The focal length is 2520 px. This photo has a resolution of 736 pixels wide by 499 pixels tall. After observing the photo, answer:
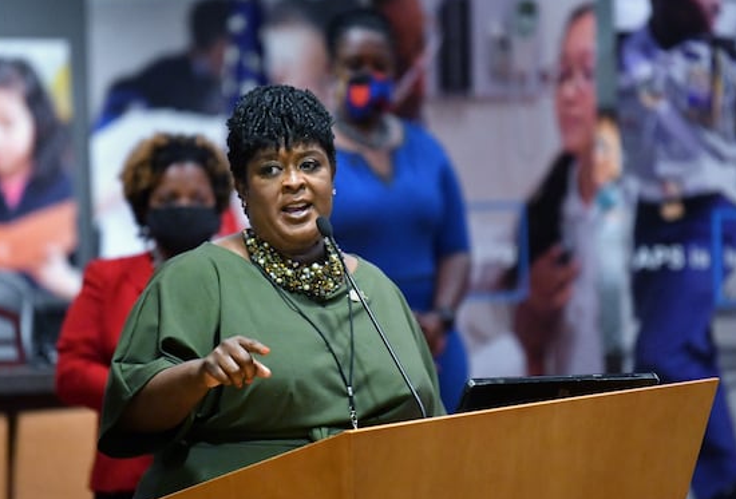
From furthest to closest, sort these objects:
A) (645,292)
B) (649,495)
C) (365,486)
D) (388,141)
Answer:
(645,292)
(388,141)
(649,495)
(365,486)

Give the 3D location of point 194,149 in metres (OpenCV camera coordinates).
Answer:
(-0.44, -0.25, 6.39)

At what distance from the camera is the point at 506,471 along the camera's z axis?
11.9 feet

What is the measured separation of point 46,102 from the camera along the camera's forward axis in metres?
9.47

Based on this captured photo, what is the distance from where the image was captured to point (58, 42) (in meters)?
9.54

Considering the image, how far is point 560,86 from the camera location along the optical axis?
9734 mm

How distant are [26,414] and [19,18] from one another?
202cm

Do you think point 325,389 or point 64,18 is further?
point 64,18

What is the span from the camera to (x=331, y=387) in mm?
4122

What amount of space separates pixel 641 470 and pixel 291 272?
720 millimetres

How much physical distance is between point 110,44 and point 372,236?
2.13 meters

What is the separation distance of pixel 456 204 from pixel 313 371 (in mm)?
4254

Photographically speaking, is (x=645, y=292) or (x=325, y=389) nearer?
(x=325, y=389)

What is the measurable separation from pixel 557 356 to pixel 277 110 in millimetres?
5535

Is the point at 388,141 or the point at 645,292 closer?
the point at 388,141

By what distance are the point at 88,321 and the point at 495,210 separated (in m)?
3.81

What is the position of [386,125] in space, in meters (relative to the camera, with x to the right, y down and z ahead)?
(0.06, -0.41, 8.37)

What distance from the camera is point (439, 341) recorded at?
321 inches

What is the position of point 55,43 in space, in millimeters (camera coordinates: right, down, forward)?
(-1185, -781, 9534)

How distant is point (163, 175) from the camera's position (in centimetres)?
628

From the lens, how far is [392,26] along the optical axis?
924 centimetres

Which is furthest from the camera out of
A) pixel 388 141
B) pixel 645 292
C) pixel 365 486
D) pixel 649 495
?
pixel 645 292

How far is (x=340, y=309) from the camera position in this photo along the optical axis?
4328 mm
